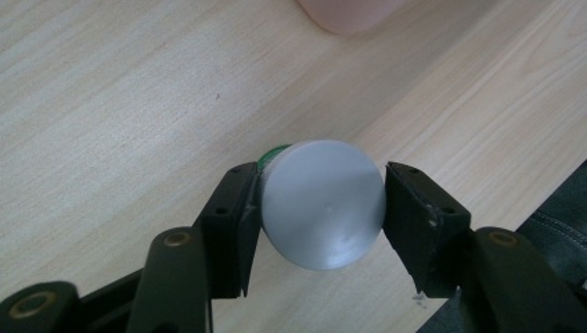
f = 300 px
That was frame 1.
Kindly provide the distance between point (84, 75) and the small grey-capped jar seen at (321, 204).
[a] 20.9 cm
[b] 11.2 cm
b
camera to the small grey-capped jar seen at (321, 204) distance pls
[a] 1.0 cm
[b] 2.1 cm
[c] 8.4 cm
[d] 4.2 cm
c
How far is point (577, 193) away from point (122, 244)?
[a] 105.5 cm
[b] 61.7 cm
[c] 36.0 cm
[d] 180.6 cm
c
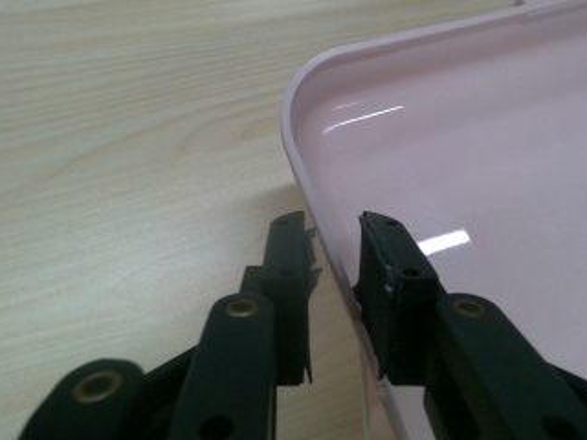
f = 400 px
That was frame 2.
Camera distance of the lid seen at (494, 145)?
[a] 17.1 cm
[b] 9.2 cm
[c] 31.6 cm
a
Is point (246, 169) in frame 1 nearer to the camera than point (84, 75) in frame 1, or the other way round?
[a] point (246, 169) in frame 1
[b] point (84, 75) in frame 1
a
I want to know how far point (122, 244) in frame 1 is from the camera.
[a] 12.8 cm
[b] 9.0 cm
a
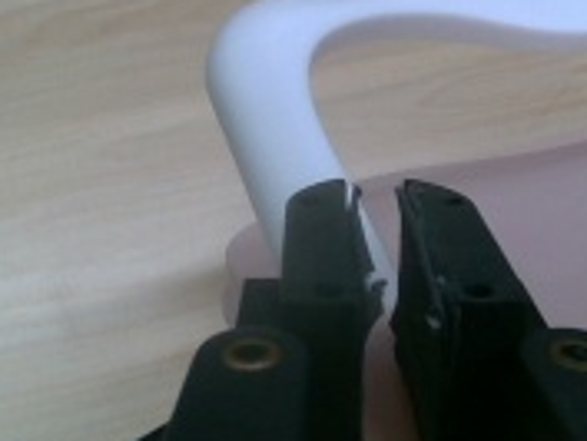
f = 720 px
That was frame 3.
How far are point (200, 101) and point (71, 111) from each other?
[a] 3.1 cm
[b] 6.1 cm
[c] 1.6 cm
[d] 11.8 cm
b
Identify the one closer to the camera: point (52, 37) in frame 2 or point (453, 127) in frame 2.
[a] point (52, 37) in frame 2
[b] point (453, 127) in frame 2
b
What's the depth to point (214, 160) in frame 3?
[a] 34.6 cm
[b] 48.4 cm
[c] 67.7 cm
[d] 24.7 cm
a
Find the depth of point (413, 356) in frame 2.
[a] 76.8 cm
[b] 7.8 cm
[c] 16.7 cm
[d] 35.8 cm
b
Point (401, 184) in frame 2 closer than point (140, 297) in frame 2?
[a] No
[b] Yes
b
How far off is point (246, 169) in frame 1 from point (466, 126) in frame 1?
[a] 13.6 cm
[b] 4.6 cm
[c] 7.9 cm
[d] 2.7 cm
a
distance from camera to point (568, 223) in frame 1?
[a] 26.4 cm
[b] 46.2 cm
a
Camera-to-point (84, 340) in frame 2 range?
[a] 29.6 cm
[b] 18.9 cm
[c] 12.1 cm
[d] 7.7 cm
b
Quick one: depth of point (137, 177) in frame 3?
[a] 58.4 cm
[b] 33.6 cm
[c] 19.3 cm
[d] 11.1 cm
b
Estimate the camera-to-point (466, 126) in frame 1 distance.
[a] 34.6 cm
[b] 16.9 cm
b
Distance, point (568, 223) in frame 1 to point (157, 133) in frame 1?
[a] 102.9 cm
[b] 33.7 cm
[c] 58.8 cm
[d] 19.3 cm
b
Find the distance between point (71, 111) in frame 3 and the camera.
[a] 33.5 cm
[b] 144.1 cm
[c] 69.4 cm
a
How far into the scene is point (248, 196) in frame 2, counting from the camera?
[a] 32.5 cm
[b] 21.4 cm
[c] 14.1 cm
b
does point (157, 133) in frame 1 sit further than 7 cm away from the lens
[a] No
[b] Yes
b
